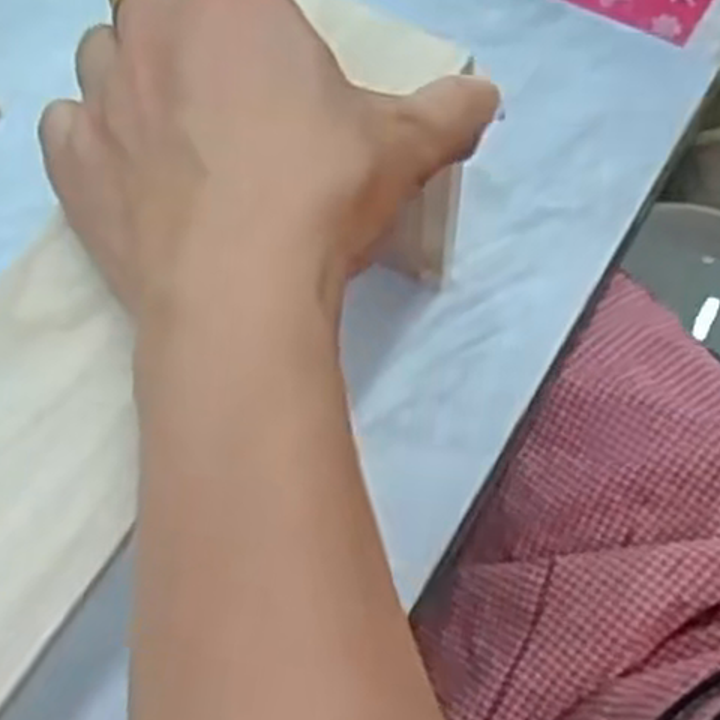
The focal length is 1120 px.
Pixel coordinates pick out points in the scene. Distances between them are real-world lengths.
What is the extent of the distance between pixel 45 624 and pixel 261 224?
10.7 centimetres

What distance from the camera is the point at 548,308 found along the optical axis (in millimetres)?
448

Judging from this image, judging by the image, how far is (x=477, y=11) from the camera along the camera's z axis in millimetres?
522

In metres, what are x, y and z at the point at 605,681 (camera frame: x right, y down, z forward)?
(0.099, 0.130, 0.459)

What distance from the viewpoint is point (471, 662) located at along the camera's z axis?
19.83 inches

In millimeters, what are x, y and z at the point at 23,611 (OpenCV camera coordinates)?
(-79, 59, 263)

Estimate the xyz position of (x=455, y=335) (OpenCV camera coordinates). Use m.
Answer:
(0.037, -0.010, 0.442)

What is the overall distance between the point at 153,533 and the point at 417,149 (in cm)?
12.8

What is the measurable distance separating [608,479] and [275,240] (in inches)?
12.17

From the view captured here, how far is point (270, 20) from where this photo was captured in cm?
28.0

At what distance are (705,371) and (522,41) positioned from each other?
6.97 inches

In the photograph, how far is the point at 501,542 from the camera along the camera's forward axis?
1.778ft

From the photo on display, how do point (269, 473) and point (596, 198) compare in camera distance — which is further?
point (596, 198)

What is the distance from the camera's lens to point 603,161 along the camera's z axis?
47.6 centimetres

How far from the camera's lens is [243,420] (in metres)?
0.220

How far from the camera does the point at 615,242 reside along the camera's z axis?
463 mm

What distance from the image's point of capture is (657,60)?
50.5 centimetres

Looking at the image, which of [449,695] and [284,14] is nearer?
[284,14]

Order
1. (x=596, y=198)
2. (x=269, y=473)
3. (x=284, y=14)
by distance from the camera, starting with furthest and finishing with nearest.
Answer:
(x=596, y=198) > (x=284, y=14) > (x=269, y=473)

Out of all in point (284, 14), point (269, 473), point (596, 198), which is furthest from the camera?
point (596, 198)

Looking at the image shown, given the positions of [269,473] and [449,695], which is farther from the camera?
[449,695]

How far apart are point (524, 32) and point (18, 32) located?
0.766ft

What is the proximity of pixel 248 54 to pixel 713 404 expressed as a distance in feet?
1.065
